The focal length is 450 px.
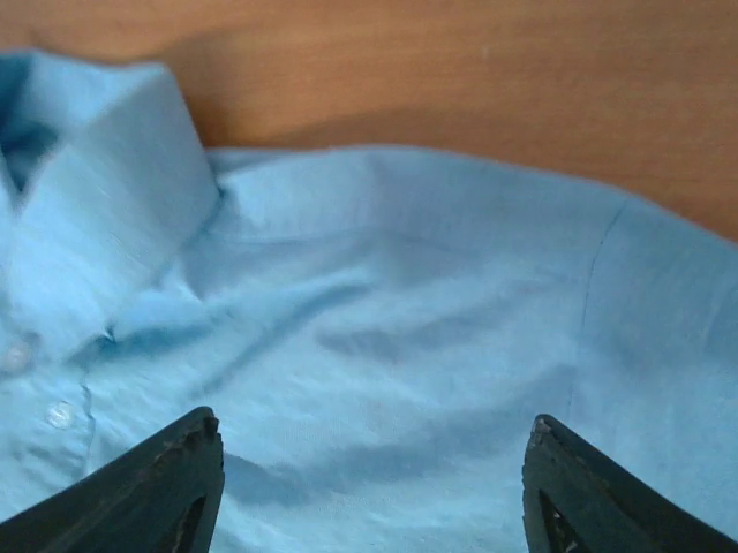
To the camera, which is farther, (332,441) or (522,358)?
(332,441)

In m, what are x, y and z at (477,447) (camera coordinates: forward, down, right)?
(0.128, 0.049, 0.031)

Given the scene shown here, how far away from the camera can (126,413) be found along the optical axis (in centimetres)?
18.8

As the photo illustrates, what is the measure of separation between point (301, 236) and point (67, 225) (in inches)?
2.91

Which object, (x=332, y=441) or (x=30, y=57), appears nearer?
(x=332, y=441)

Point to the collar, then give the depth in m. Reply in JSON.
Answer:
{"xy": [98, 196], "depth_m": 0.142}

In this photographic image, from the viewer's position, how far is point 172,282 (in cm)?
16.2

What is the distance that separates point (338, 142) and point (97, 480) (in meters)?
0.123

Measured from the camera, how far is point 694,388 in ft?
0.344

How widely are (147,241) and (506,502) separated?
5.39 inches

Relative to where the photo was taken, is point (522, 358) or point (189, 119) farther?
point (189, 119)

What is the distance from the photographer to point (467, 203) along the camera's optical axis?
0.128m

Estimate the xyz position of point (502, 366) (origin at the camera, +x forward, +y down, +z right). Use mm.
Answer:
(124, 26, 37)

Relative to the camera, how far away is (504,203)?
12.4 centimetres

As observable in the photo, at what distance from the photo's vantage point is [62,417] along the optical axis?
205mm

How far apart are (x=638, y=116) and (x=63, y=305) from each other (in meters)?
0.194

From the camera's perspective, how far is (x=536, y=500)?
0.288 ft

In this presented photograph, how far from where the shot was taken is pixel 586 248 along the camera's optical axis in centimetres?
11.6
